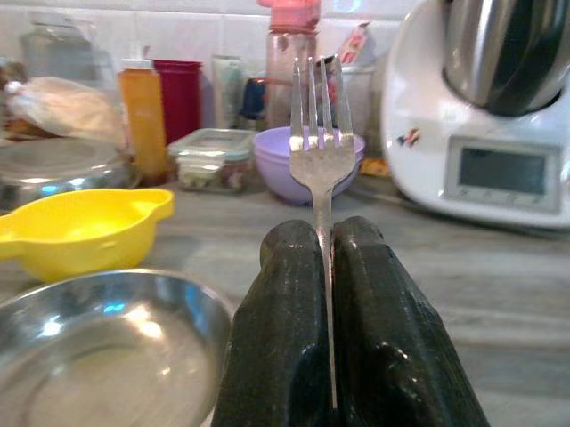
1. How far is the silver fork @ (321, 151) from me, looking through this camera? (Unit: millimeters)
127 millimeters
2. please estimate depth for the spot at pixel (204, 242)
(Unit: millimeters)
365 millimeters
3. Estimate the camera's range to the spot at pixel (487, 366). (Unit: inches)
9.1 inches
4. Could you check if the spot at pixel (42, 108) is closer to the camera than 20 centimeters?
no
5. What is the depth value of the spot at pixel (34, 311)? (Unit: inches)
8.9 inches
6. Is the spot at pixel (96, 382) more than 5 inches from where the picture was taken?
yes
